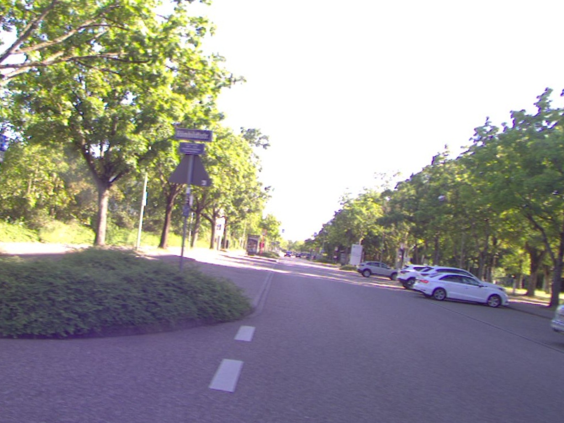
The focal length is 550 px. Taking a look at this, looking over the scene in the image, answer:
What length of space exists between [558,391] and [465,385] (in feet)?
5.66

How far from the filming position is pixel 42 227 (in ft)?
72.5

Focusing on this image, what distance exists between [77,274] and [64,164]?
67.3ft

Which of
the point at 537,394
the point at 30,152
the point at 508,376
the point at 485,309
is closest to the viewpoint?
the point at 537,394

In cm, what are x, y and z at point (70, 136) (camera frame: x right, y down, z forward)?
(-814, -279, 2022)

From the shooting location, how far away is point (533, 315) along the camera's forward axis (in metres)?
26.5

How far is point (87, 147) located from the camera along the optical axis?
2296 cm

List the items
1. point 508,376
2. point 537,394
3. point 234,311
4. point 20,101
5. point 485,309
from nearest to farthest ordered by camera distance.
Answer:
point 537,394, point 508,376, point 234,311, point 20,101, point 485,309

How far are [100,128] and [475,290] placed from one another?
63.8 feet

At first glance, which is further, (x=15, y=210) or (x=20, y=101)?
(x=15, y=210)

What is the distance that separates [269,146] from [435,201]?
16297 mm

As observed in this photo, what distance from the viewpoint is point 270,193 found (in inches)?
1864

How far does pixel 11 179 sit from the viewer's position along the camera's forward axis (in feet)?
74.4

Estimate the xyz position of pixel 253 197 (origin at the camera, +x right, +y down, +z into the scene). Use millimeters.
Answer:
(-2565, -1099, 45921)

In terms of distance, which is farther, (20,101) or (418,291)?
(418,291)

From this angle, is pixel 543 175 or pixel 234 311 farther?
pixel 543 175

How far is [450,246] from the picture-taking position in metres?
70.0

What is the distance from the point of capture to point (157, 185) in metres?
37.6

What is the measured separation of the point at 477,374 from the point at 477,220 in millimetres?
35593

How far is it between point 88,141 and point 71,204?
10.5 meters

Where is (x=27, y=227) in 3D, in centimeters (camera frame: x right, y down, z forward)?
(-1099, 64, 2227)

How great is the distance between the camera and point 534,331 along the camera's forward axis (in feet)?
60.7

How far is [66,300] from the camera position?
6.99 m
